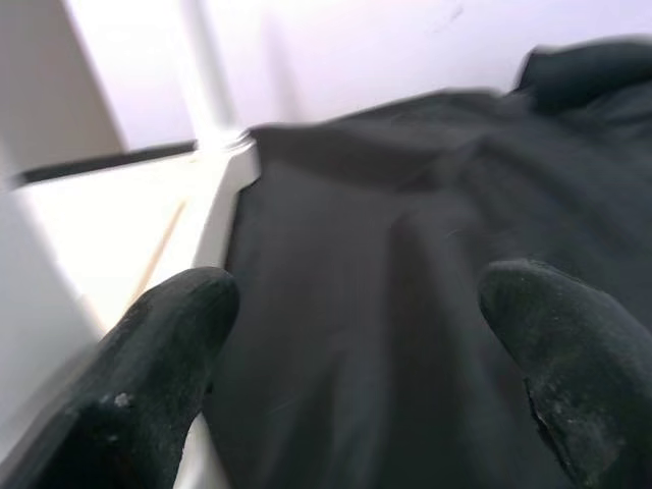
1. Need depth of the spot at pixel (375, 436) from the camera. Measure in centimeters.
About 15.4 cm from the camera.
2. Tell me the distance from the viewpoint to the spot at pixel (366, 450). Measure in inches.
I'd say 5.9 in.
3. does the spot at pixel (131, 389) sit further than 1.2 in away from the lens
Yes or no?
yes
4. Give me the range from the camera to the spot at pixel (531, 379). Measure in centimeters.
7.9 cm.
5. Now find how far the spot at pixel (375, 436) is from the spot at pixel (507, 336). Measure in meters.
That's roughly 0.087 m.
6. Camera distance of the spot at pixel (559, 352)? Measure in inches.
2.9 in or so.
